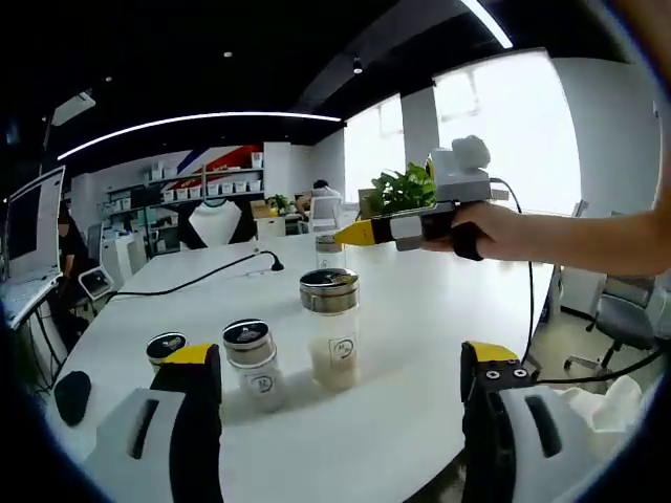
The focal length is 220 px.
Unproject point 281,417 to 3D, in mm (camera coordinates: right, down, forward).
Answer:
(-58, 159, 158)

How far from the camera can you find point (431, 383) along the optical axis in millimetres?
194

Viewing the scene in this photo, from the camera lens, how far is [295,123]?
4353 millimetres

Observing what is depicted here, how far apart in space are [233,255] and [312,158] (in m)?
5.089

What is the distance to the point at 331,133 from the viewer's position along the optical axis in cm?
446.3

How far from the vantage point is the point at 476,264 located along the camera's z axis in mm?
589

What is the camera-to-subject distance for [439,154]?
0.204 m

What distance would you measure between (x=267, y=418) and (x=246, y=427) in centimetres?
2.3

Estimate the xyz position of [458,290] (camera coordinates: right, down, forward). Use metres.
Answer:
(0.250, 0.090, 0.423)

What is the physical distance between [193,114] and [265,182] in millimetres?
2430

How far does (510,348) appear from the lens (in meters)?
0.214

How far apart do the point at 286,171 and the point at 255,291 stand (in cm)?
501.5

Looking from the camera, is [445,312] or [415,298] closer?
[445,312]

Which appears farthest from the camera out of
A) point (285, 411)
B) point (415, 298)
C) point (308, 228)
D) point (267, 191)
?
point (267, 191)

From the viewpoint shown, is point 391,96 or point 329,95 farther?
point 329,95

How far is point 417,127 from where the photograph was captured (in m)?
2.519

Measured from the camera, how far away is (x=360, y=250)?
2.688 feet

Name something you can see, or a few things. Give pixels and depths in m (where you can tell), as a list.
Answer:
- dark-topped metal lid (251, 362): 0.150 m
- black lid (165, 348): 0.121 m
- green potted plant (396, 190): 0.940 m
- black cable (196, 279)
